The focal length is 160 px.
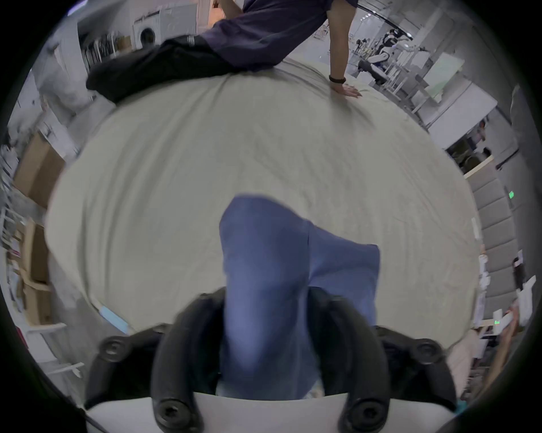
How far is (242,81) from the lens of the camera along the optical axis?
14.75 inches

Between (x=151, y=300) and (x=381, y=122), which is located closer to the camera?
(x=151, y=300)

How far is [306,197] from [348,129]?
10.87 inches

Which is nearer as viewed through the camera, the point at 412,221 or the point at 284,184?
the point at 284,184

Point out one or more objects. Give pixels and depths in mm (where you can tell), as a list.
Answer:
- olive bed sheet (204, 164): 251 mm
- blue shirt (273, 264)
- person (234, 37)

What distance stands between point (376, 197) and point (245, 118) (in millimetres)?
329

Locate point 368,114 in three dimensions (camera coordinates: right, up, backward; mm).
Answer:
(354, 375, -447)

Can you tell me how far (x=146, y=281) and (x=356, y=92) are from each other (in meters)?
0.832

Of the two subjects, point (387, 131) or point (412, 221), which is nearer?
point (412, 221)

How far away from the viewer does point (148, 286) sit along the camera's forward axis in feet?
0.550

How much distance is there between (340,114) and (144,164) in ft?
1.664

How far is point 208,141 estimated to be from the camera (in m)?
0.270

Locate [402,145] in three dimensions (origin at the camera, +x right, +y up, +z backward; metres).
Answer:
(0.484, 0.266, -0.432)

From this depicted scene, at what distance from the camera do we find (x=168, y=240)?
0.197 m

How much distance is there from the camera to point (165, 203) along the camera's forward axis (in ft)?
0.703

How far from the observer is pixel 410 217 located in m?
0.306

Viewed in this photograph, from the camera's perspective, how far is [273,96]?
36.1cm

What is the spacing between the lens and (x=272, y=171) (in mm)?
272
